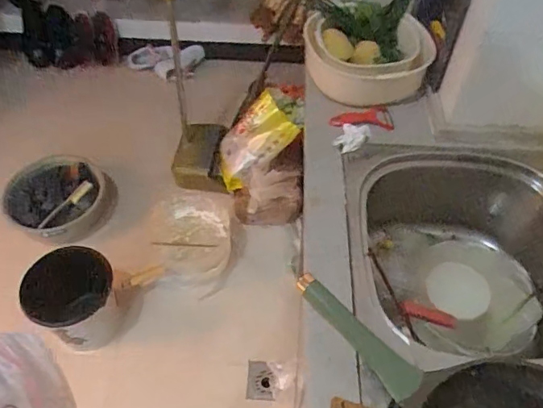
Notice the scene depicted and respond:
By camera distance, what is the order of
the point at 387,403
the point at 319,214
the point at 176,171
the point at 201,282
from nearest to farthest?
the point at 387,403 < the point at 319,214 < the point at 201,282 < the point at 176,171

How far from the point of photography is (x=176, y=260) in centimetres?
151.3

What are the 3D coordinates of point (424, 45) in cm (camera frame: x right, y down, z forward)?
(31.0, -32.0, 97.4)

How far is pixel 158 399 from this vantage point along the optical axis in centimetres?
137.9

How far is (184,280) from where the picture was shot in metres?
1.491

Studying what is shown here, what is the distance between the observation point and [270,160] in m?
1.637

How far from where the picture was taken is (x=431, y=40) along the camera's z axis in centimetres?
97.1

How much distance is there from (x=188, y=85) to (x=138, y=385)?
1.365m

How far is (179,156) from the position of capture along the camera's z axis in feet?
5.695

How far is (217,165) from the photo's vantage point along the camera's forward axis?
1.689m

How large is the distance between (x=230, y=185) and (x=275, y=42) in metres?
0.651

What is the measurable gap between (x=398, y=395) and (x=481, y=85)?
55.8cm

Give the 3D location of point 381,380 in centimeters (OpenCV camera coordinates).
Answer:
(14.1, 22.6, 61.9)

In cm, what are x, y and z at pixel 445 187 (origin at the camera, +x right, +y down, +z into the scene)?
(32.9, -3.1, 91.4)

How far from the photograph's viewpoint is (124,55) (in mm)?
2001

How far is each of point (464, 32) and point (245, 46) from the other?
144.5 cm

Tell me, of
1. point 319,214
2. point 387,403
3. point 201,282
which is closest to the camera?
point 387,403

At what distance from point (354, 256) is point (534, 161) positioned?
460 millimetres

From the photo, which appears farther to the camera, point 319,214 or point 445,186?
point 445,186

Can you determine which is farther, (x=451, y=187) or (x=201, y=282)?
(x=201, y=282)

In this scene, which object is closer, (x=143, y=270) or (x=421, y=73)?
(x=421, y=73)

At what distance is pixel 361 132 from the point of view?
0.894 m

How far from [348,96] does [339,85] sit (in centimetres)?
3.4
